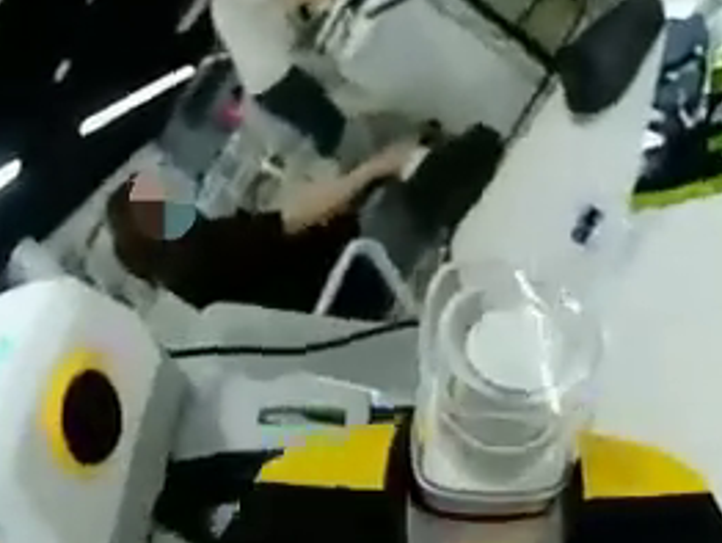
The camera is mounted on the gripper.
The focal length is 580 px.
### Kindly provide the distance between the surface at <387, 81> and the surface at <425, 86>.
Between the surface at <387, 81> and the surface at <425, 86>, the distance is 11.7 cm.

### Kindly provide the distance between the surface at <646, 199> and the surface at <522, 161>.
Between the surface at <646, 199> and the surface at <522, 161>, the distance is 15.3 cm.

### Kindly provide the distance between the surface at <693, 219> and the surface at <345, 406>.
Between the surface at <693, 219> and the surface at <345, 406>, the distance is 17.4 cm.

### I'd like the distance from the camera to the surface at <522, 161>.
Looking through the camera, the surface at <522, 161> is about 40.5 cm away.

